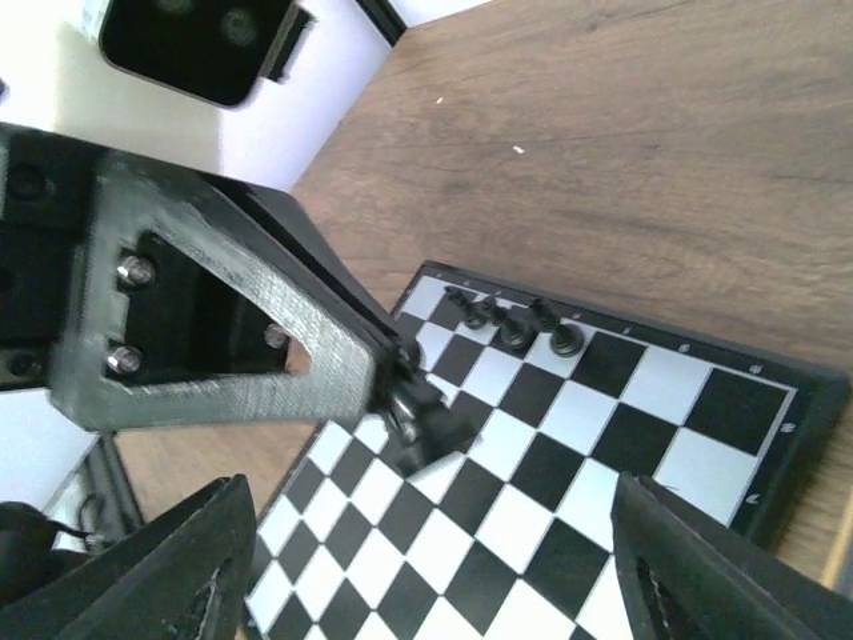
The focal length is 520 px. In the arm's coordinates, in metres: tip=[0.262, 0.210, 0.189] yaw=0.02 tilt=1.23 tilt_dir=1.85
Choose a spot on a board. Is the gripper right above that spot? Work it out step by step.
Board: pixel (489, 546)
Where the gripper would land: below the picture
Gap right in the picture ≈ -0.078 m
Gap up in the picture ≈ 0.048 m
Picture right, in the arm's axes = (cos(yaw), sin(yaw)) = (cos(0.02), sin(0.02)) = (1.000, 0.020)
Picture up, in the arm's axes = (-sin(yaw), cos(yaw)) = (-0.020, 1.000)
Move = gap right · picture right + gap up · picture up = -0.078 · (1.000, 0.020) + 0.048 · (-0.020, 1.000) = (-0.079, 0.046) m
Goal = tip + move = (0.262, 0.210) + (-0.079, 0.046) = (0.183, 0.256) m
Distance to move = √((-0.079)² + 0.046²) = 0.091 m
Lined up (within 0.02 m)? 0.091 ≥ 0.02, so no
